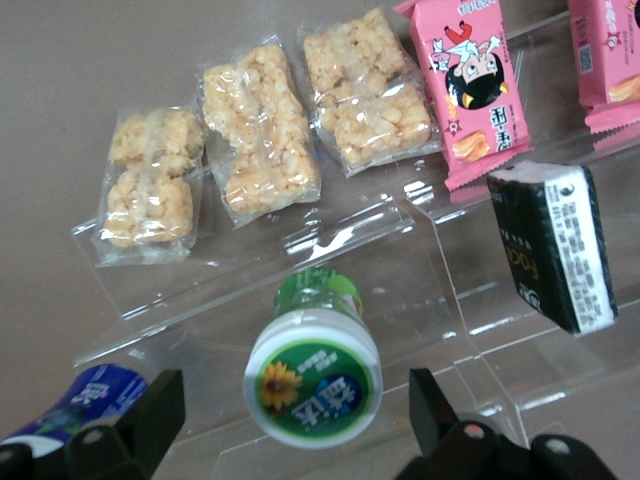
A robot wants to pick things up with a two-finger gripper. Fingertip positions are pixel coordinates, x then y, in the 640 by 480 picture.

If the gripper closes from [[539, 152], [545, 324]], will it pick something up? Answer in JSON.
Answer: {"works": true}

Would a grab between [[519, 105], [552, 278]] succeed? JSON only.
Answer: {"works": false, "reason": "finger_hits_object"}

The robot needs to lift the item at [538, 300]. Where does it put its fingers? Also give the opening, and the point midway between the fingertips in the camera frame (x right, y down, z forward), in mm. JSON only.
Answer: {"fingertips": [[486, 288], [599, 185]], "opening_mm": 74, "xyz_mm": [110, -1, 193]}

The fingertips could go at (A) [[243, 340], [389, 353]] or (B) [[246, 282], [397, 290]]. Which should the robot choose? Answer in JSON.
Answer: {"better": "A", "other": "slips"}

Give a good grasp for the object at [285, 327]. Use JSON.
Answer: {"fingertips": [[233, 345], [399, 359]]}

